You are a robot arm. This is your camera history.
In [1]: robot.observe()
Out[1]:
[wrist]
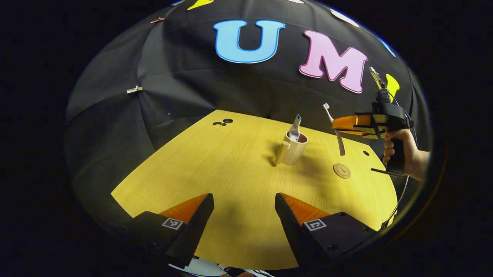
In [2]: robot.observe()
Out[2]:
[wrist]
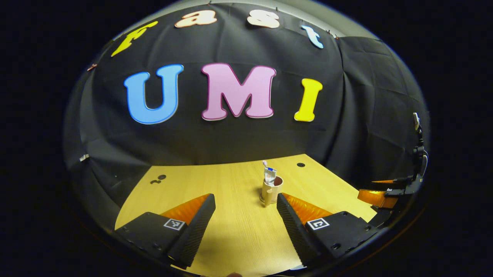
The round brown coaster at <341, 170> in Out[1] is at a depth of 14 inches.
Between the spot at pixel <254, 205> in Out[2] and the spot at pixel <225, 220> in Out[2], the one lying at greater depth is the spot at pixel <254, 205> in Out[2].
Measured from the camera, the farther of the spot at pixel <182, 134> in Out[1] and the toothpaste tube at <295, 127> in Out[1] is the spot at pixel <182, 134> in Out[1].
